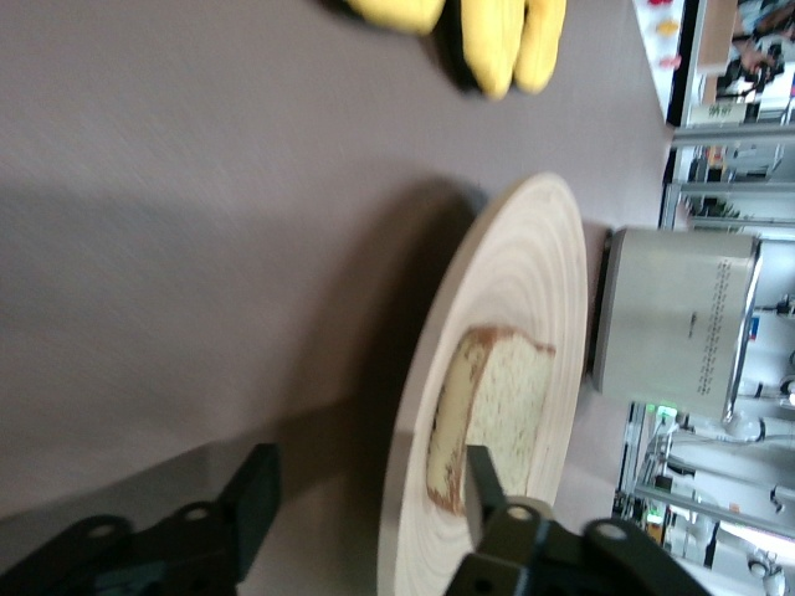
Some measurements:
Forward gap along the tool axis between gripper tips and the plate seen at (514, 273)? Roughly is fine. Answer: 0.13 metres
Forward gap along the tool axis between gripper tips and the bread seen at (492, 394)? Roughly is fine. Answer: 0.07 metres
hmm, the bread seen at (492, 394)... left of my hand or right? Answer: Right
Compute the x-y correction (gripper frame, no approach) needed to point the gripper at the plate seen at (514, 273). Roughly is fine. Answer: 0.08 metres right, 0.07 metres up
